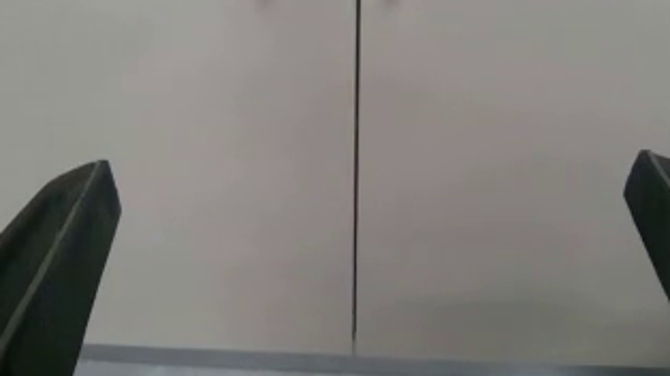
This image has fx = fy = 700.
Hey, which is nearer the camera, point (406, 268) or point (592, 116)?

point (592, 116)

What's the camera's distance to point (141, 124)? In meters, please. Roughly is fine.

0.56

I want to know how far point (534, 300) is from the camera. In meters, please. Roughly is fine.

0.70

